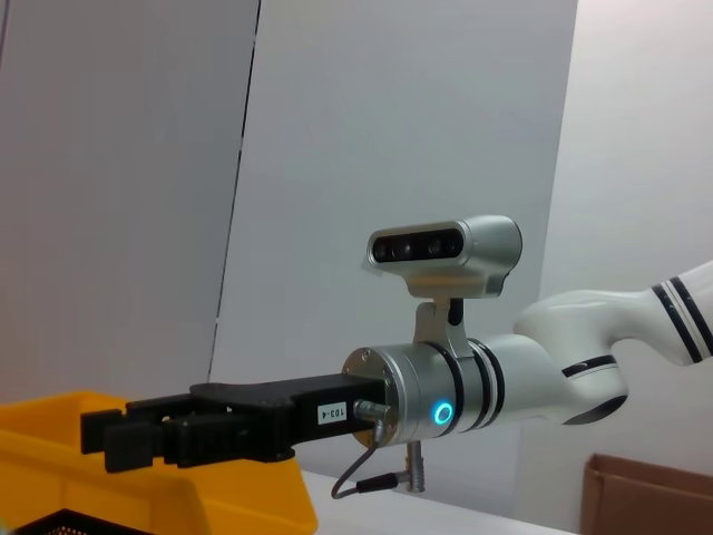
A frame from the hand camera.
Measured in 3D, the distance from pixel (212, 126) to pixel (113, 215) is 224 mm.
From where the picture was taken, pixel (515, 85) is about 837 mm away.
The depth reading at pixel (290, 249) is 889 mm.
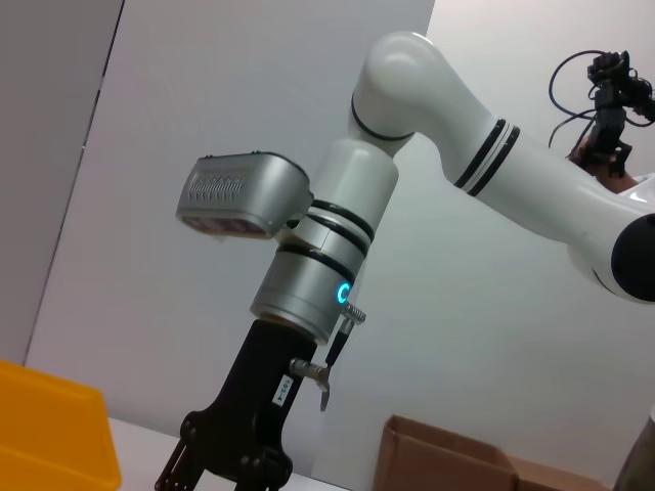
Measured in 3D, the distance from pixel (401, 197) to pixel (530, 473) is 1193 mm.
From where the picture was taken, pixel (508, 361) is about 2577 mm away.
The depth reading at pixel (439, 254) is 2554 mm.
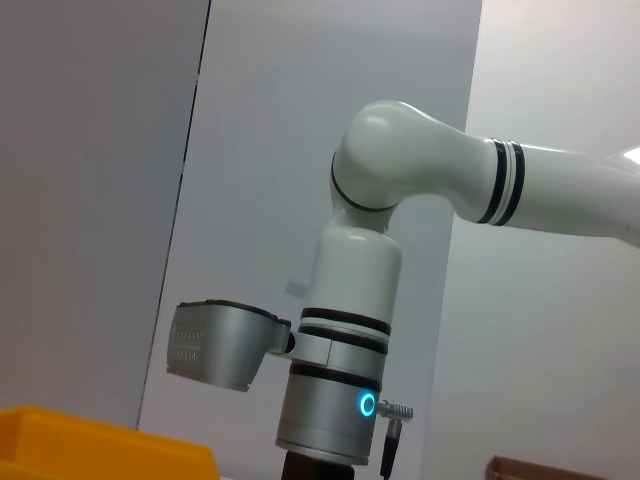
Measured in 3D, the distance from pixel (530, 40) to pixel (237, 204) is 1992 mm.
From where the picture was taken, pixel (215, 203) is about 913 mm away.
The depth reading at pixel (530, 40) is 2465 mm.
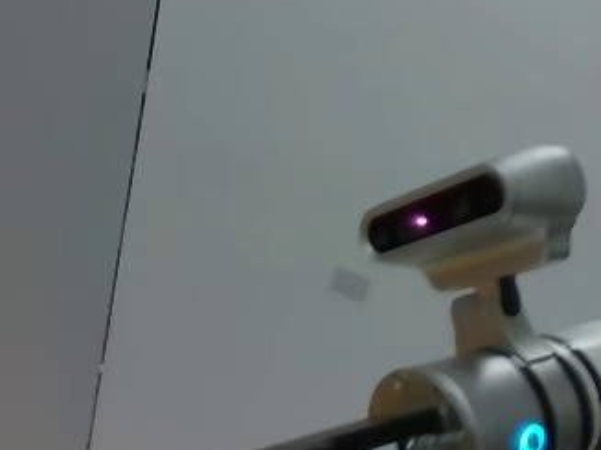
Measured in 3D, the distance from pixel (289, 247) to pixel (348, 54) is 166 mm.
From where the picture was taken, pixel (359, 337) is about 885 mm away.
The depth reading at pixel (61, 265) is 857 mm.
